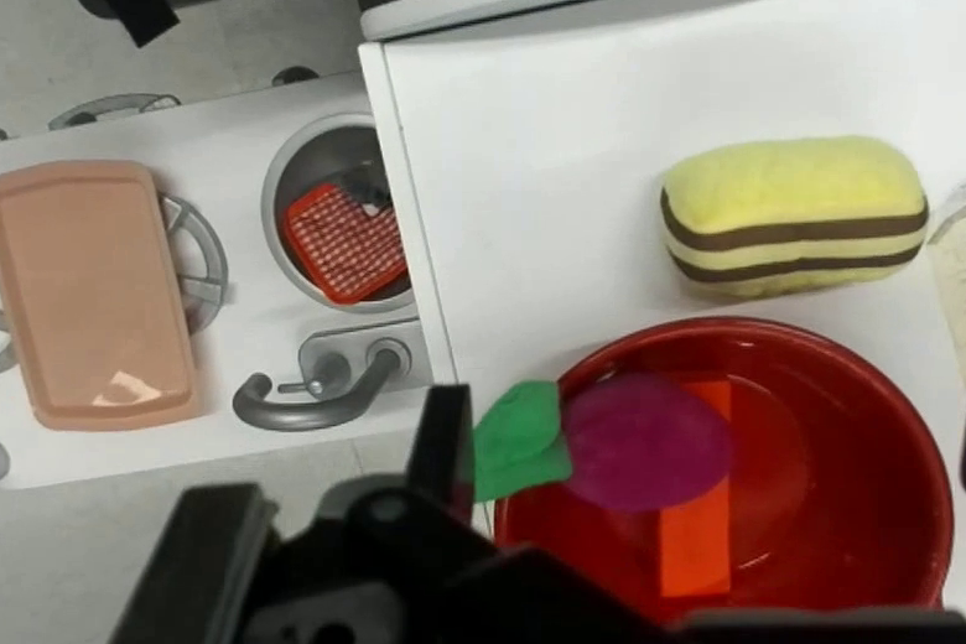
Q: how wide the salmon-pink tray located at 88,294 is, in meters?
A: 0.149 meters
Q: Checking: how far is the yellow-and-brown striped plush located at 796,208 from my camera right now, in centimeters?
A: 29.0 centimeters
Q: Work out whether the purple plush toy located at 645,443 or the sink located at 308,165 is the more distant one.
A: the sink
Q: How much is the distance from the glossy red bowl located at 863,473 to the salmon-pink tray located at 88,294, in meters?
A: 0.646 meters
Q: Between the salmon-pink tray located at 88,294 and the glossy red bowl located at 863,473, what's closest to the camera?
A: the glossy red bowl
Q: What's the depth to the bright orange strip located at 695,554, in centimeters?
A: 35.3 centimeters
